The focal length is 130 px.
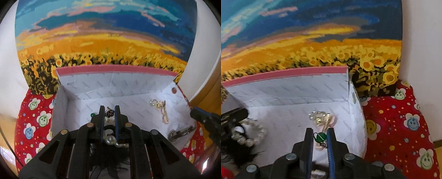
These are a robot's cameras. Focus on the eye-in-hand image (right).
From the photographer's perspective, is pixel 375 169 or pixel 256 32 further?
pixel 256 32

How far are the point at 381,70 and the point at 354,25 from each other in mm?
94

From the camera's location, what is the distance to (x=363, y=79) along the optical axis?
23.9cm

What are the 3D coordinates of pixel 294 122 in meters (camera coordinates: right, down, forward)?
(-0.067, 0.060, 0.228)

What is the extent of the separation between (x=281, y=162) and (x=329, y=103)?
0.626ft

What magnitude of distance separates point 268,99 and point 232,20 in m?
0.189

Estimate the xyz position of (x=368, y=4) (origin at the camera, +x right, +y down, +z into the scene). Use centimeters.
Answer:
(5.9, -12.9, 16.3)

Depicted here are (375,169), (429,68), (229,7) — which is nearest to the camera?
(375,169)

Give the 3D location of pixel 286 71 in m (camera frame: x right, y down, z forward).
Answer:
(-0.072, -0.030, 0.202)

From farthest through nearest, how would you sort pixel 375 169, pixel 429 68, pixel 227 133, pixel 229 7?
pixel 429 68 > pixel 229 7 > pixel 227 133 > pixel 375 169

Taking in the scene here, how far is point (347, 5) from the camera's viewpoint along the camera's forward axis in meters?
0.166

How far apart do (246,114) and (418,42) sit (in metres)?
0.373

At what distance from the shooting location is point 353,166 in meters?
0.065

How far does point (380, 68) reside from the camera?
0.223m

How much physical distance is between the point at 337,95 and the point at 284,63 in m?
0.114

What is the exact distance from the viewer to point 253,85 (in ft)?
0.745

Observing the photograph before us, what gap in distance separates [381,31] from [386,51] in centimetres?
3.7

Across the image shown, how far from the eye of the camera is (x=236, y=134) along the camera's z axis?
0.534 ft

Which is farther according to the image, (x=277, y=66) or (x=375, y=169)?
(x=277, y=66)

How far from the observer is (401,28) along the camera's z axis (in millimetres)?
177

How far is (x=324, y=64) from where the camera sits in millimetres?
227

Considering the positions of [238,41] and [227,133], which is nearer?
[227,133]

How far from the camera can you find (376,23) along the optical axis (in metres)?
0.179
